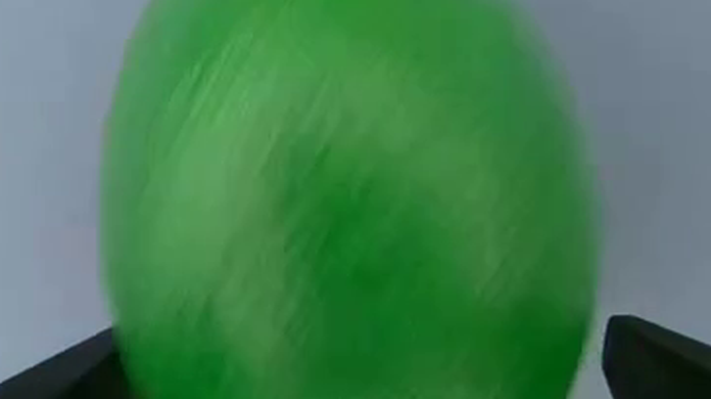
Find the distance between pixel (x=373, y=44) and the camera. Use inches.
about 3.0in
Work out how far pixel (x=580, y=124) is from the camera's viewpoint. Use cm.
about 10.9cm
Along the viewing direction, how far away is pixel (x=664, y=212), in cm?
about 11.3cm
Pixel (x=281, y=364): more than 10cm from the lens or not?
no
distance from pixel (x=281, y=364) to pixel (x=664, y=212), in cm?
about 7.4cm
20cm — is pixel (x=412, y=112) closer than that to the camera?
yes
